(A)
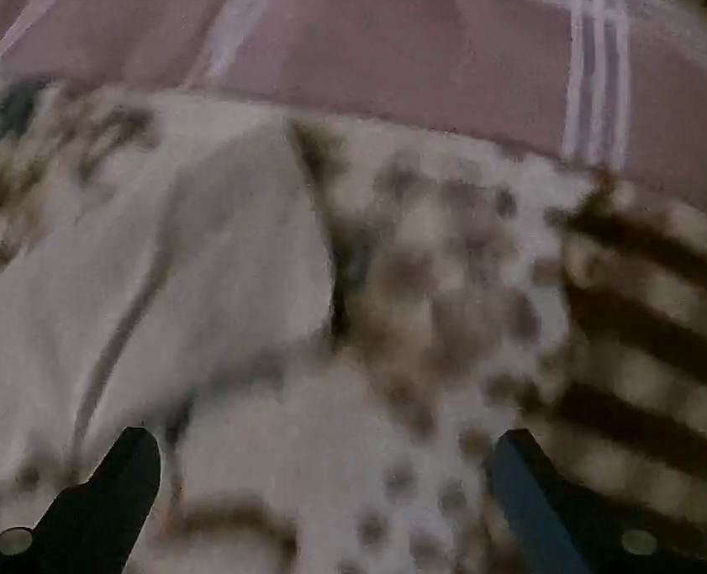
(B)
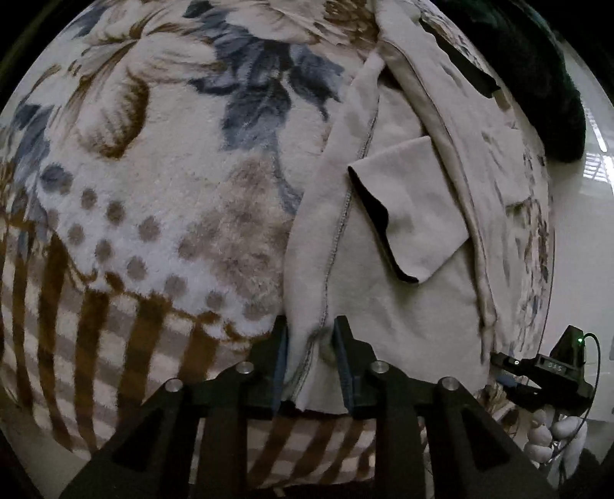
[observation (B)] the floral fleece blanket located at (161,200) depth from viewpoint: 9 cm.
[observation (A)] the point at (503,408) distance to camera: 18 cm.
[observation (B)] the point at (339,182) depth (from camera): 13 cm.
